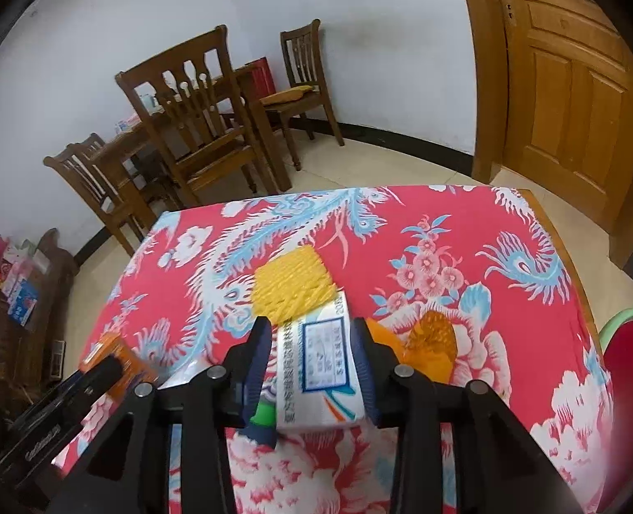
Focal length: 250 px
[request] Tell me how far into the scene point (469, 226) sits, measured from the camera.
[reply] About 21.4 centimetres.
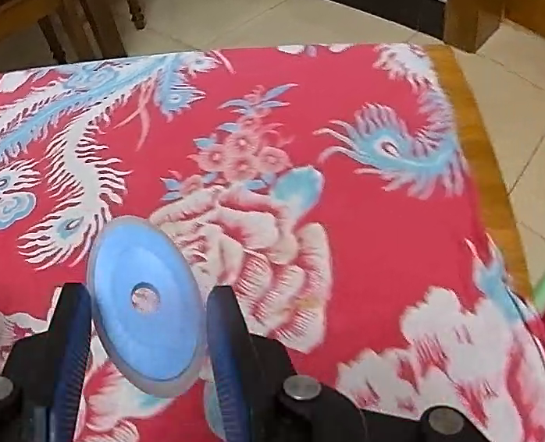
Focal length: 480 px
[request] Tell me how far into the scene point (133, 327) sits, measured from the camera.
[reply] About 12.0 centimetres.
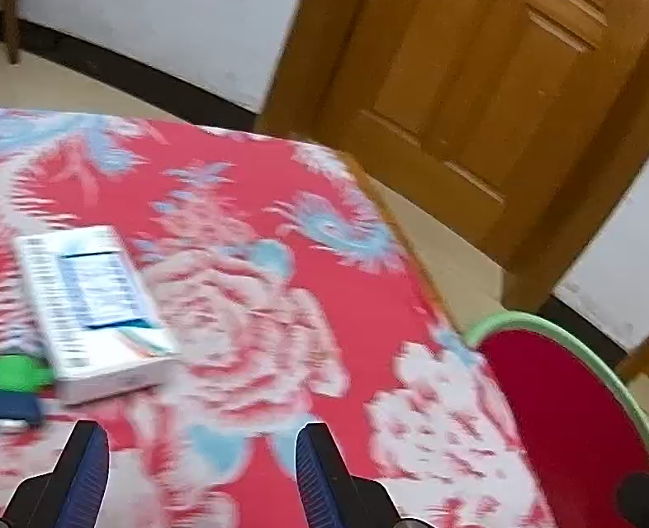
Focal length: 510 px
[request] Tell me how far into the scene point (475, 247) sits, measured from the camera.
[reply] About 165.8 centimetres.
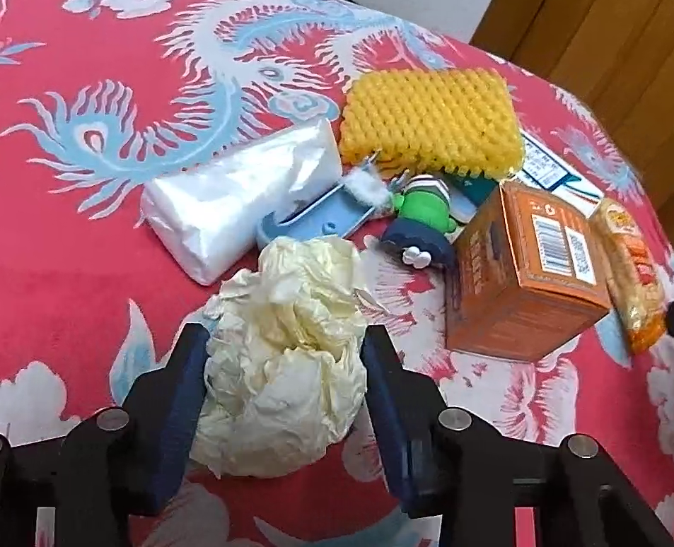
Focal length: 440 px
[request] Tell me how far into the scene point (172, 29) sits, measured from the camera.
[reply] About 21.9 centimetres.
